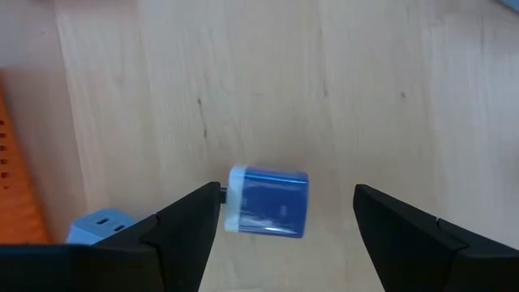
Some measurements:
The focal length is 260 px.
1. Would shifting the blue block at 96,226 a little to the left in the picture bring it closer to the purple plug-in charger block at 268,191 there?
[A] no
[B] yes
[A] no
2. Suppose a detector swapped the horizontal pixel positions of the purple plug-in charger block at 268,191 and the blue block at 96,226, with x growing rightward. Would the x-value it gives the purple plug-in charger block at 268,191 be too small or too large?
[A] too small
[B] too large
[A] too small
